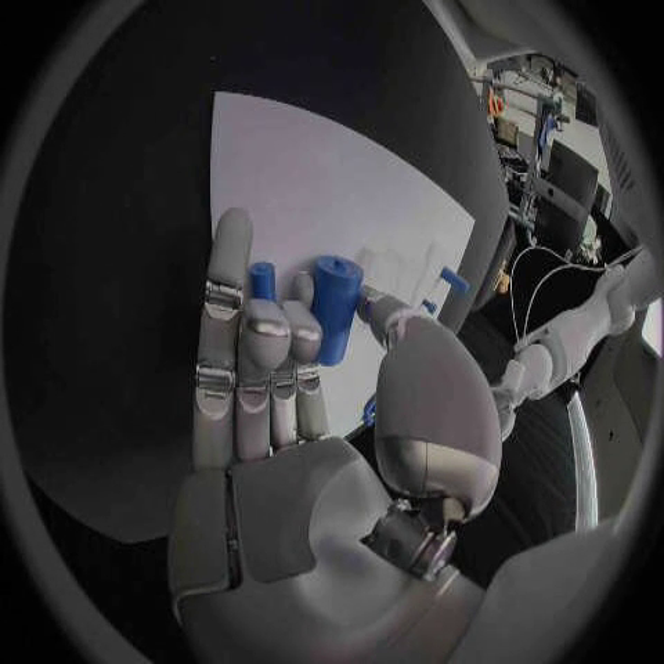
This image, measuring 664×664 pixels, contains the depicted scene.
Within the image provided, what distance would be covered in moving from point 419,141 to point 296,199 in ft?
0.40

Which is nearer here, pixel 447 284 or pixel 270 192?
pixel 270 192

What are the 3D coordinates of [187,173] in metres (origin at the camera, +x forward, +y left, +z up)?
(0.060, 0.064, 0.059)

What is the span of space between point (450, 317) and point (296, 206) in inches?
19.03

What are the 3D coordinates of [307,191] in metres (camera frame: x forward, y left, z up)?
(0.096, 0.011, 0.065)

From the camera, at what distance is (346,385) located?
0.24m

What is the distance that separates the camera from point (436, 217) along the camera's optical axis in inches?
6.85

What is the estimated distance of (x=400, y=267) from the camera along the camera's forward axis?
177 mm

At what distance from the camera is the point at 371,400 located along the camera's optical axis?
329 millimetres

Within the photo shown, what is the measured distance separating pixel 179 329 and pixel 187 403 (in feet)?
0.18

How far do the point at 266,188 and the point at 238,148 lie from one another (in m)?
0.02

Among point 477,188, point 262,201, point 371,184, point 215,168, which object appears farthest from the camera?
point 477,188

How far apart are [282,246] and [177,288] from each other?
0.06m

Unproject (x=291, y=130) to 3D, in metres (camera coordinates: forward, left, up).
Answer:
(0.073, 0.018, 0.082)

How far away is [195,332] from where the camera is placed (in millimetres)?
101

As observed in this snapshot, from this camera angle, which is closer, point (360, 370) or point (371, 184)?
point (371, 184)

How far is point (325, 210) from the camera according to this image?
0.11 metres

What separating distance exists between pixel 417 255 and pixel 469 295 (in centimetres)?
46.2

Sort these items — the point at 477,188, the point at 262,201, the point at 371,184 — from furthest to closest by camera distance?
the point at 477,188, the point at 371,184, the point at 262,201

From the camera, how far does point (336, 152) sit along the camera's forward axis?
0.09 metres

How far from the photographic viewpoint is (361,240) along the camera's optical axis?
13.5 centimetres

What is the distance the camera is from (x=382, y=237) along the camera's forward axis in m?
0.14

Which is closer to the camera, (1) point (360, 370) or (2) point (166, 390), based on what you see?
(2) point (166, 390)
